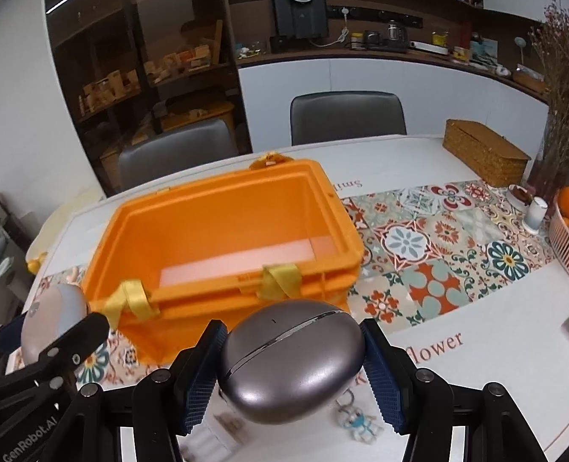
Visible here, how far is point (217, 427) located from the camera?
21.7 cm

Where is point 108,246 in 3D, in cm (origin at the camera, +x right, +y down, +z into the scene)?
(-22.3, 1.4, 27.7)

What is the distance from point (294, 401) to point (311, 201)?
0.283 meters

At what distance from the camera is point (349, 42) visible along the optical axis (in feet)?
4.030

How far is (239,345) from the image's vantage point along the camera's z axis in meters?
0.089

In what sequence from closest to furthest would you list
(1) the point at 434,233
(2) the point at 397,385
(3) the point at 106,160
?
1. (2) the point at 397,385
2. (1) the point at 434,233
3. (3) the point at 106,160

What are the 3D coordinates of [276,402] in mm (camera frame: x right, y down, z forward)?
(-3, 56, 73)

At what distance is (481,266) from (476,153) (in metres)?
0.379

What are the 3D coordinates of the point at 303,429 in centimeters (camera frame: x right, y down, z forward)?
(1.9, 21.1, 22.1)

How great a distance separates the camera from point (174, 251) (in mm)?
389

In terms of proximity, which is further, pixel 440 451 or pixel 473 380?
pixel 473 380

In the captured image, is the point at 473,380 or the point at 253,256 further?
the point at 253,256

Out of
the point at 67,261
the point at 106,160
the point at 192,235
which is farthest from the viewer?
the point at 106,160

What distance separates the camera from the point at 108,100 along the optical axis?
38.10 inches

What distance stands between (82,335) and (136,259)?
0.852ft

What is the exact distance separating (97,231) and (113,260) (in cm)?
40.8

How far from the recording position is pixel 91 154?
1.057 meters

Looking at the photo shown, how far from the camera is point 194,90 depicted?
1.387 metres

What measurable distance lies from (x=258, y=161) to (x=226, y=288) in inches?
7.23

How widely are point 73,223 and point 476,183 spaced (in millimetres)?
1167

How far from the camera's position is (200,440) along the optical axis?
0.700 feet

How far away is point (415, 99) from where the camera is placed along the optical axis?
1.137 meters
